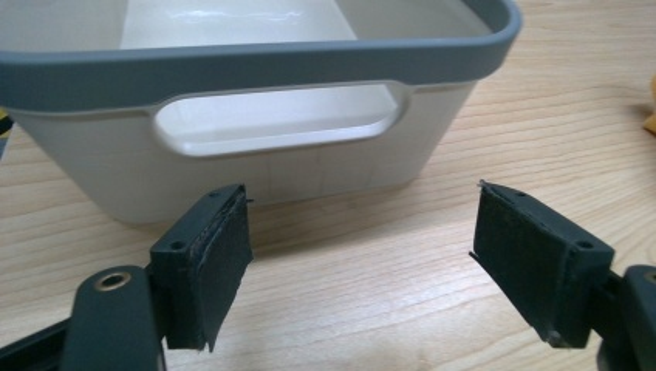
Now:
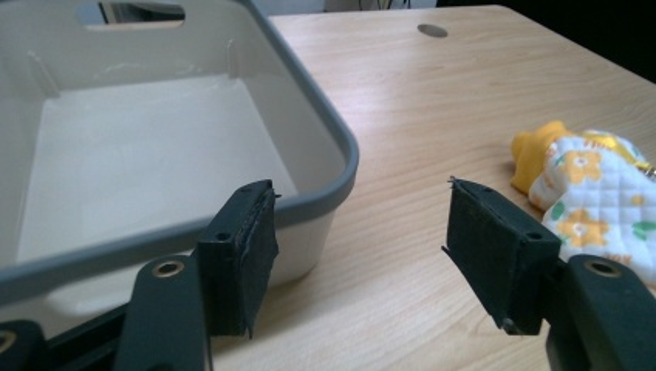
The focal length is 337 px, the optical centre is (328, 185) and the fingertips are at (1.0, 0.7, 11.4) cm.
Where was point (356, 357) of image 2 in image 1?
[462, 278]
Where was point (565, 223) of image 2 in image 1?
out of view
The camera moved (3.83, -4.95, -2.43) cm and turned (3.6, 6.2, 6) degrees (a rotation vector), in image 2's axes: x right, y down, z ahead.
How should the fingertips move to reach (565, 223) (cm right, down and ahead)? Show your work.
In image 1: out of view, so can't triangulate
Depth by eye ~ 22.9 cm
Right of the camera ~ 16.3 cm
Down from the camera ~ 2.6 cm
From the fingertips = (right, down, depth) - fingertips = (16.3, 2.6, 22.9) - (1.0, 0.7, 11.4) = (15.3, 1.9, 11.5) cm
Would the fingertips close on that exact spot? no
